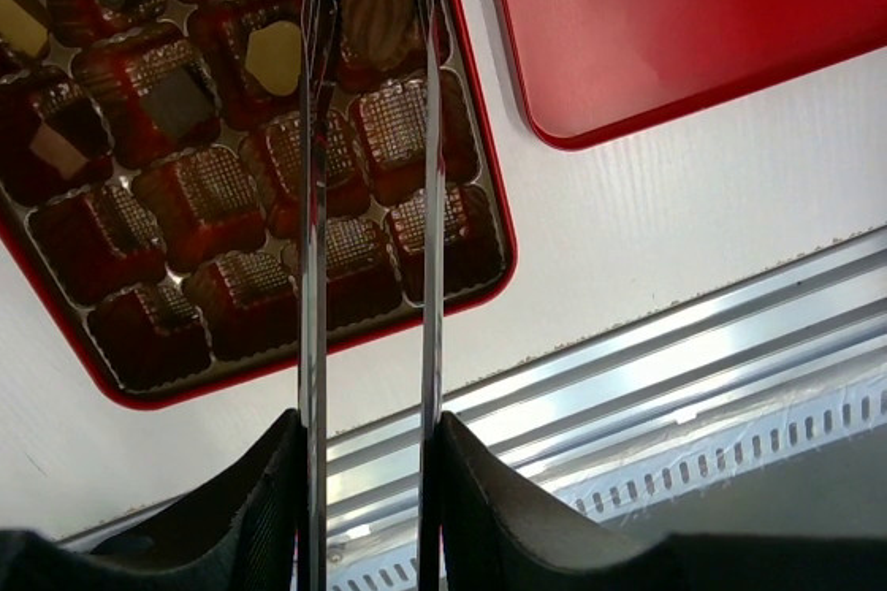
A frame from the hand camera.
Q: Sliding the red lid straight sideways out of the frame, which way is the longer trip, right or left?
(1) right (2) left
A: 2
Q: Cutting the print down the middle and keeping only the left piece, would you still have most of the red lid?
(1) no (2) yes
A: 1
